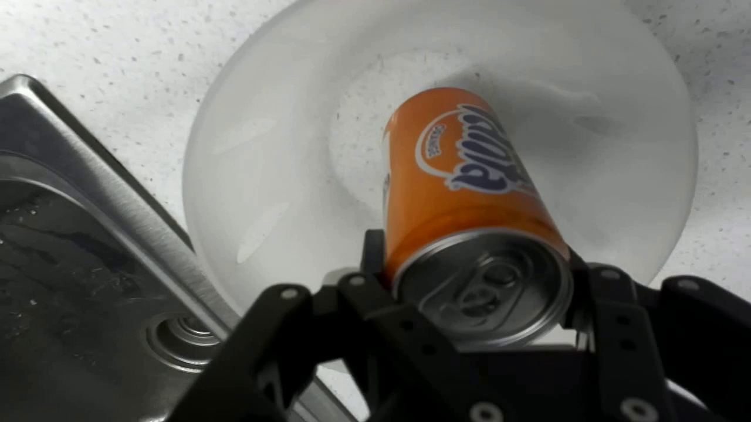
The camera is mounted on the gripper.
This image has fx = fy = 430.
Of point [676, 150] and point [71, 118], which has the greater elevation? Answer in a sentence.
Point [676, 150] is higher.

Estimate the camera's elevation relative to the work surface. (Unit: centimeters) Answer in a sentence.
The camera is at 22.6 cm.

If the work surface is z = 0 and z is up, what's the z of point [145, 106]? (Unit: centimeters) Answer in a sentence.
Its height is 0.0 cm.

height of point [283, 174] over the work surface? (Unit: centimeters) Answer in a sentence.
Its height is 2.0 cm.

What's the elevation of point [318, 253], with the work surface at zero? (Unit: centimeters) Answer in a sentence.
Its height is 3.0 cm.

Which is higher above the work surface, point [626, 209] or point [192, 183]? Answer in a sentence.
It's point [192, 183].

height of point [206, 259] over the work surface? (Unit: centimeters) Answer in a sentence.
It's 8.6 cm up.

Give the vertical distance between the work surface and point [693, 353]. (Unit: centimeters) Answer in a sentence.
It's 15.3 cm up.

